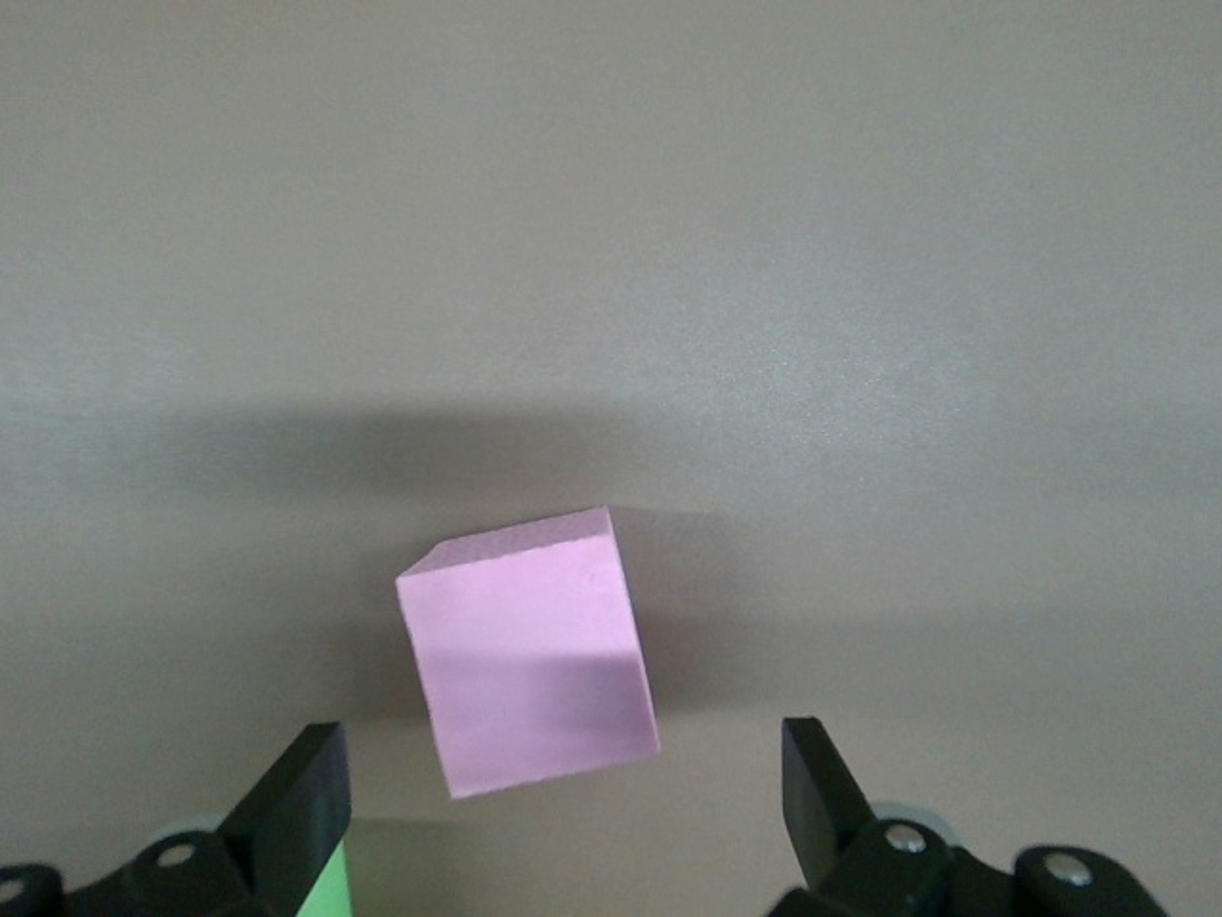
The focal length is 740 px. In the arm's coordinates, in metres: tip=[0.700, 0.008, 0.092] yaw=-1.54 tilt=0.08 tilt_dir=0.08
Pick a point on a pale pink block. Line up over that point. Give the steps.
Pale pink block: at (516, 612)
Spot straight below the gripper: (575, 678)
Offset right in the picture ≈ -0.015 m
Offset up in the picture ≈ 0.017 m
Picture right, in the arm's axes = (cos(yaw), sin(yaw)) = (cos(-1.54), sin(-1.54)) = (0.031, -1.000)
Picture up, in the arm's axes = (-sin(yaw), cos(yaw)) = (1.000, 0.031)
Move = offset right × picture right + offset up × picture up = -0.015 × (0.031, -1.000) + 0.017 × (1.000, 0.031) = (0.017, 0.016) m
New position = tip + move = (0.700, 0.008) + (0.017, 0.016) = (0.717, 0.024) m
Length of the move = √(0.017² + 0.016²) = 0.023 m
Lined up to begin with (within 0.02 m)? 0.023 ≥ 0.02, so no
